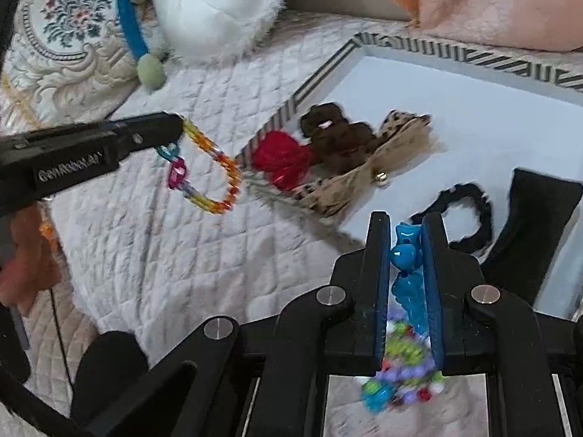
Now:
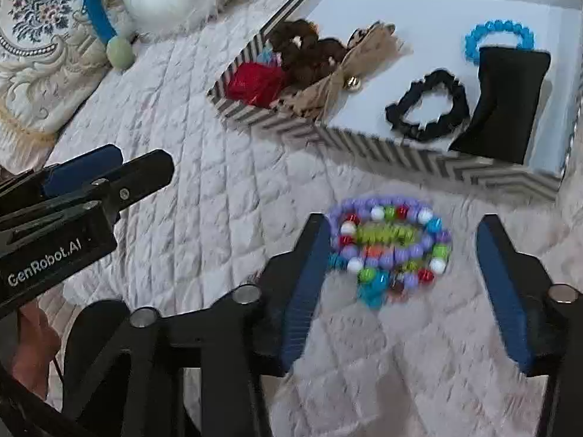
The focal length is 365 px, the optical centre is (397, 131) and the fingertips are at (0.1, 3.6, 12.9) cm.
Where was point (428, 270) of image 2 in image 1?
[427, 390]
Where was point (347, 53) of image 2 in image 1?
[378, 147]
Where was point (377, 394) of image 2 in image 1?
out of view
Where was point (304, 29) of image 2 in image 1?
[336, 116]
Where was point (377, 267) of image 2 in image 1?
[381, 381]
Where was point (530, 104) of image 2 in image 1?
[554, 239]
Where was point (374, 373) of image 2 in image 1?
out of view
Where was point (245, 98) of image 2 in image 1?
[270, 174]
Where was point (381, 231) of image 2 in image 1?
[391, 344]
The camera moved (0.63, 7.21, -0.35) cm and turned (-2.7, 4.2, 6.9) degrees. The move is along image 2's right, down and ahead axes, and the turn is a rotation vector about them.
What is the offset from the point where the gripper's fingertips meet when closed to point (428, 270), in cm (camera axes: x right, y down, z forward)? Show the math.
Same point in image 1: (427, 390)
Lens distortion: too large to triangulate
Estimated depth: about 20.2 cm
Right of the camera: about 1.8 cm
Down from the camera: about 8.1 cm
From the fingertips = (right, down, depth) - fingertips = (1.8, 8.1, 20.2) - (0.1, 3.6, 12.9) = (1.7, 4.5, 7.3) cm
Between the fingers? no
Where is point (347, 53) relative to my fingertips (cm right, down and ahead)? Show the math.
Same point in image 1: (378, 147)
Lens distortion: small
With the camera's turn undone = (378, 147) rotated by (2.7, -4.2, -6.9) degrees = (352, 134)
Disparity in y = 134 - 53 = 81 px
Pixels from centre = 134 - 131 = 3 px
Depth = (focal length * move down - pixels from centre * move ahead) / disparity = (365 * 7.21 - 3 * (-0.35)) / 81 = (2631.65 - (-1.05)) / 81 = 2632.7 / 81 = 32.5 cm
Right of the camera: about -4.5 cm
Down from the camera: about -7.2 cm
From the fingertips = (right, down, depth) - fingertips = (-4.5, -7.2, 32.5) - (0.1, 3.6, 12.9) = (-4.6, -10.8, 19.6) cm
Between the fingers? no
